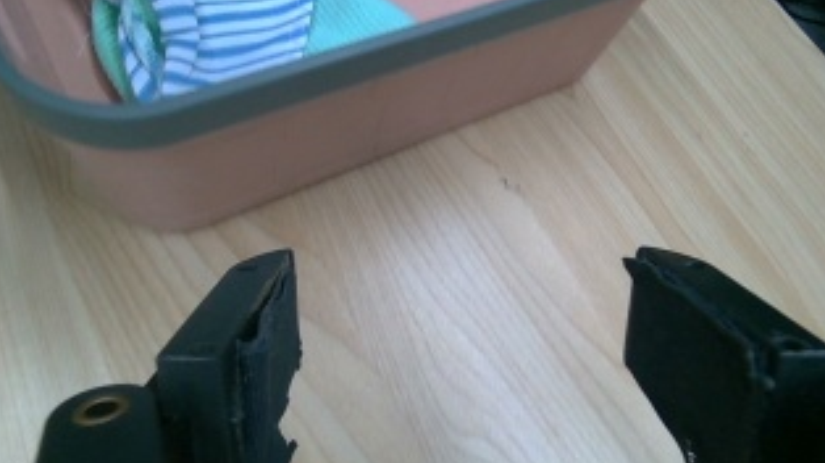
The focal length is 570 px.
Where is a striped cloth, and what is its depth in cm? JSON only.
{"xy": [203, 1], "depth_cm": 23.9}
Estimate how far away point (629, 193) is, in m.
0.281
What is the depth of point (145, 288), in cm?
21.6
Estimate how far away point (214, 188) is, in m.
0.199
